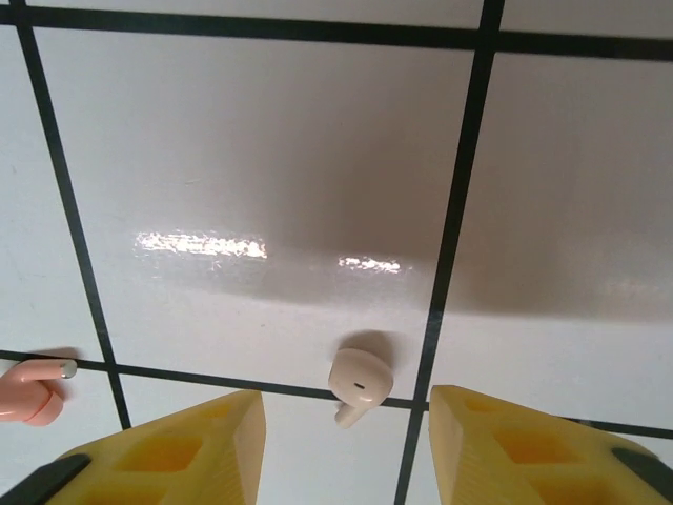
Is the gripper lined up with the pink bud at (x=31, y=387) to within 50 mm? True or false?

false

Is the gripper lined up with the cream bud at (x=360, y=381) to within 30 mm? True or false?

true

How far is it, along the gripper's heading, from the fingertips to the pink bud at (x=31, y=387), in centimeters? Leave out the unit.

3.3

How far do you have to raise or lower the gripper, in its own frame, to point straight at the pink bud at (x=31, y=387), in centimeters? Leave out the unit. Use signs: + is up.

-2.6

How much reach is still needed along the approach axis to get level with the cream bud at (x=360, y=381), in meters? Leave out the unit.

0.022

